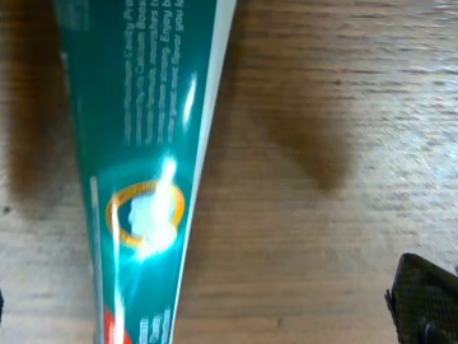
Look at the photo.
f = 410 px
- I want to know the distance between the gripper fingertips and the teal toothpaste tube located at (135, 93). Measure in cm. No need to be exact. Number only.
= 5
